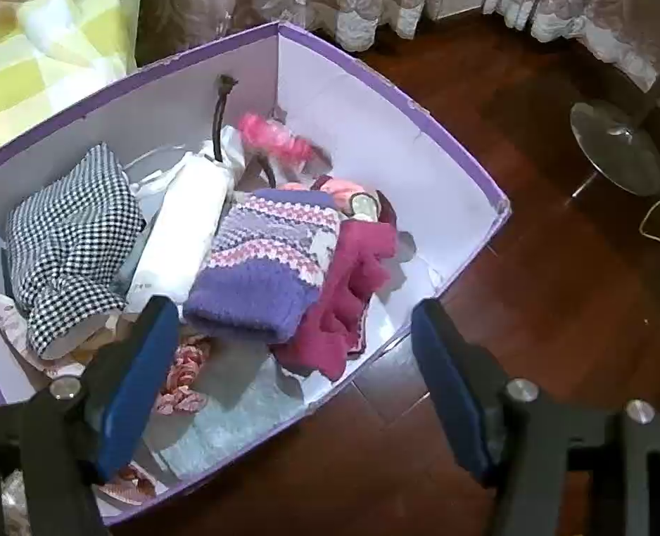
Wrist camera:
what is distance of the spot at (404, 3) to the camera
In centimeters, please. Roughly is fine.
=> 104 cm
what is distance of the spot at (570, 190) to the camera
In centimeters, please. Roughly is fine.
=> 109 cm
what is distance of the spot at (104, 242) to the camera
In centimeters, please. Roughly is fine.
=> 23 cm
